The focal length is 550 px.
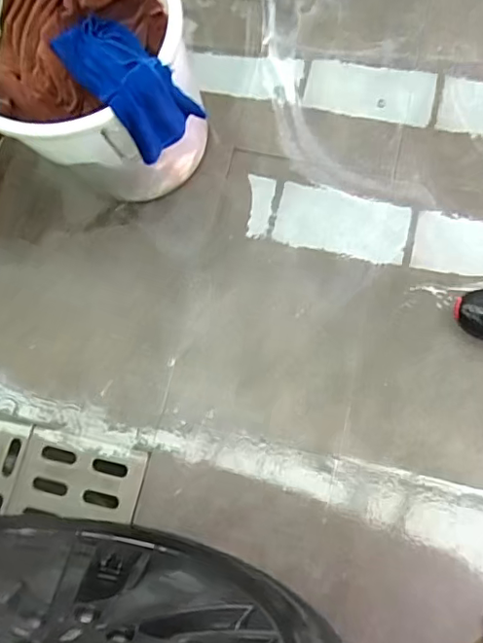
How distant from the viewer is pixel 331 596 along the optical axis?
1104mm

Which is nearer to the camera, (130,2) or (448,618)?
(130,2)

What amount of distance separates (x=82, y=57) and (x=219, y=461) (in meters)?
0.815

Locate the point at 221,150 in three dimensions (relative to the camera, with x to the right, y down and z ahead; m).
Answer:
(-0.047, -0.414, 1.309)

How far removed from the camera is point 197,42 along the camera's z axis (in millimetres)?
1406

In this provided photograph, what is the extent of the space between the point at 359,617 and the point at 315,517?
18.8 cm

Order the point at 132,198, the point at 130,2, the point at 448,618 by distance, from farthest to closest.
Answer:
the point at 132,198 > the point at 448,618 > the point at 130,2

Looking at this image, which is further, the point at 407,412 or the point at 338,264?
the point at 338,264

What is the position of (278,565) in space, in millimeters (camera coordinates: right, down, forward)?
(77, 465, 1124)

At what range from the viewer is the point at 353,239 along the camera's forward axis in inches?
48.70

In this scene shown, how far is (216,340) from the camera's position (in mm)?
1209

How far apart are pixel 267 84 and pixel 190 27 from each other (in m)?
0.238

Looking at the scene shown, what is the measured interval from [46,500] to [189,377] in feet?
1.244

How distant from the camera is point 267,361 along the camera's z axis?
118.9 cm

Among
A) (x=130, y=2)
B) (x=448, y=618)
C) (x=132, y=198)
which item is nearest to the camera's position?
(x=130, y=2)

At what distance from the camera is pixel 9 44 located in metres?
1.009

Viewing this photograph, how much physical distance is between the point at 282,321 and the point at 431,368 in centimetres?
33.3

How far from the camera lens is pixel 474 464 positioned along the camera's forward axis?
1108 mm

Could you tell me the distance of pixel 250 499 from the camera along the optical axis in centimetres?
116.6

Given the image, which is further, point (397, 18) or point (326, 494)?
point (397, 18)

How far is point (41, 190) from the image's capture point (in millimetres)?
1313

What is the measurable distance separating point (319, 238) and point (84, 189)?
540 millimetres

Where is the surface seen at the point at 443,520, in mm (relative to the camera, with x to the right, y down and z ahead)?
(405, 394, 1117)
